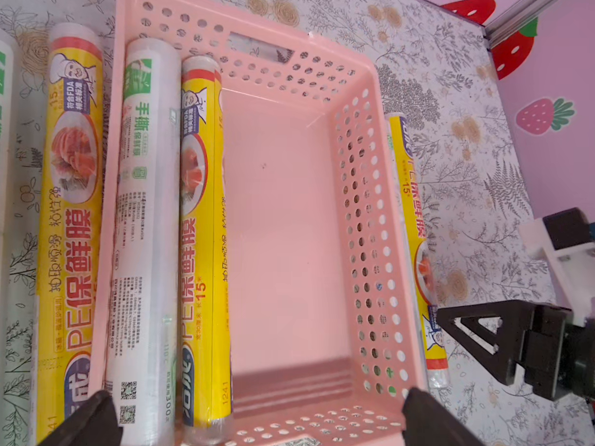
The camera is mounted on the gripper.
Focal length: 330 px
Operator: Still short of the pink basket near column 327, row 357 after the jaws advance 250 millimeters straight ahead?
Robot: no
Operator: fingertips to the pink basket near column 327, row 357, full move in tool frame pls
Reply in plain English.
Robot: Shift 61 millimeters to the right, 177 millimeters down and 170 millimeters forward.
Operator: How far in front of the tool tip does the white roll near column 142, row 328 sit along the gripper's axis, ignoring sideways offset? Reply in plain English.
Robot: 104 millimeters along the approach axis.
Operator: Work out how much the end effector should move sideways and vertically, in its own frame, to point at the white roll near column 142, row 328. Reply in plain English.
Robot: To line the gripper up with the white roll near column 142, row 328 in its own frame, it should move 84 millimeters to the left and 77 millimeters down.
